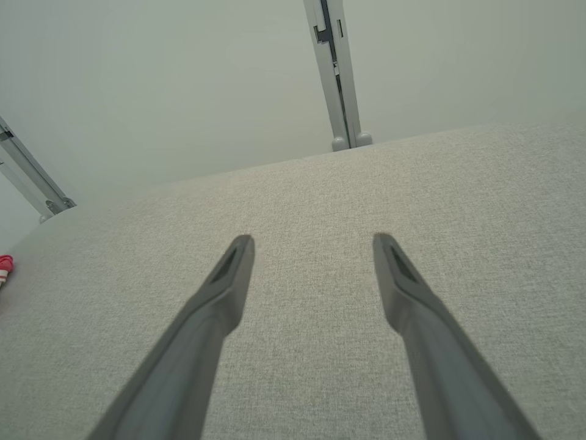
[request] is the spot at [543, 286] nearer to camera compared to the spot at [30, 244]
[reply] Yes.
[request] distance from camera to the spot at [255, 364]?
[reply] About 222 millimetres.
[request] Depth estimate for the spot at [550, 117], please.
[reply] About 383 millimetres.
